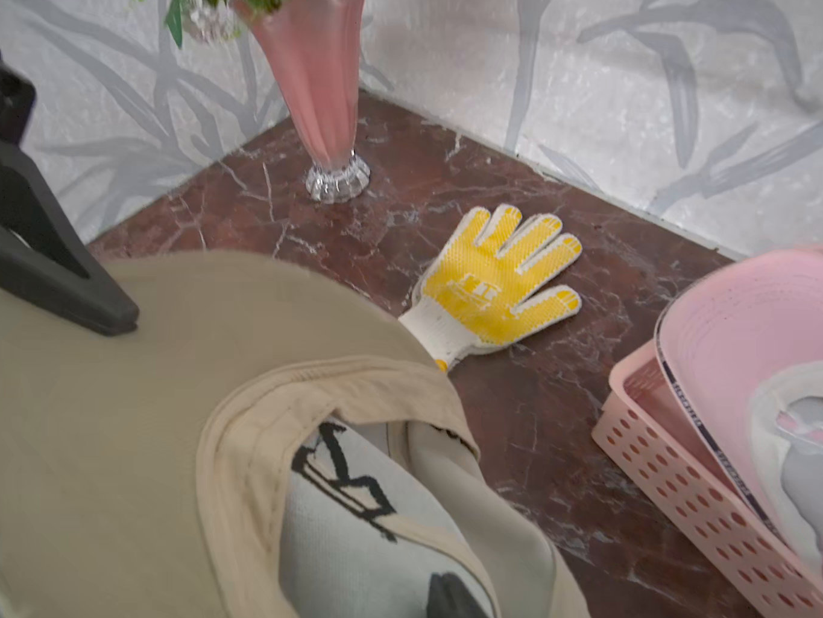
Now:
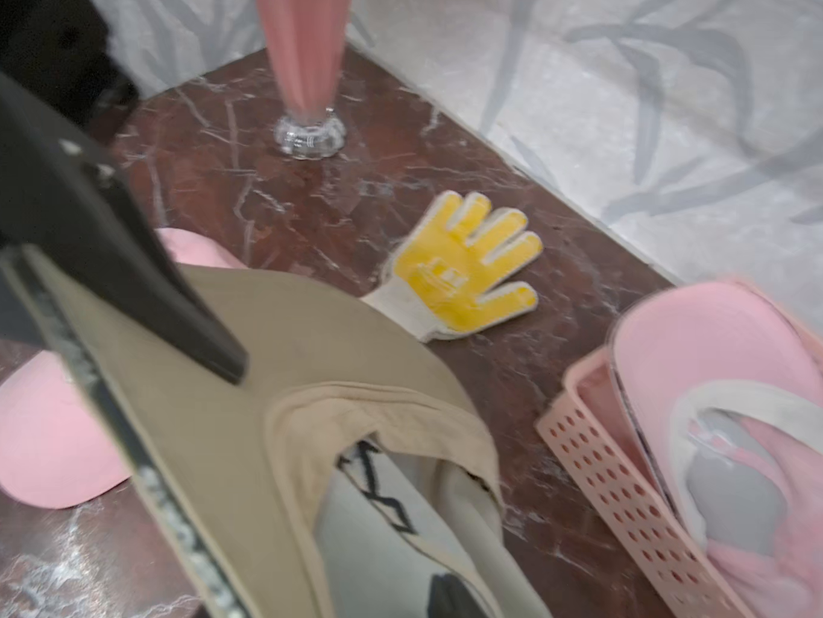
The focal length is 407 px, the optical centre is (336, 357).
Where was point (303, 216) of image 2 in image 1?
[334, 254]
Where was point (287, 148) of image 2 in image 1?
[317, 195]
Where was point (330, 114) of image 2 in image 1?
[354, 157]
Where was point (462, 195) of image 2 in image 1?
[490, 210]
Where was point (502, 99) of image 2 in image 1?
[524, 112]
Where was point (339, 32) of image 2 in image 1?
[351, 80]
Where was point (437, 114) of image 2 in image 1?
[459, 138]
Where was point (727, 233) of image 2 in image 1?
[802, 200]
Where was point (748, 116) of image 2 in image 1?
[799, 72]
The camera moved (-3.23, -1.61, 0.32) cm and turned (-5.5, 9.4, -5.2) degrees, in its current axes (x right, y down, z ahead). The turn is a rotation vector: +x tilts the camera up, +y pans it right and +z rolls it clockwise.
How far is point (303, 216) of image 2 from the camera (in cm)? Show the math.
In image 1: (334, 254)
Lens distortion: small, but non-square pixels can throw off triangulation
Depth by eye ~ 49.6 cm
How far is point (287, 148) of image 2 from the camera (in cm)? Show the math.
In image 1: (317, 195)
Lens distortion: small, but non-square pixels can throw off triangulation
Depth by eye ~ 54.3 cm
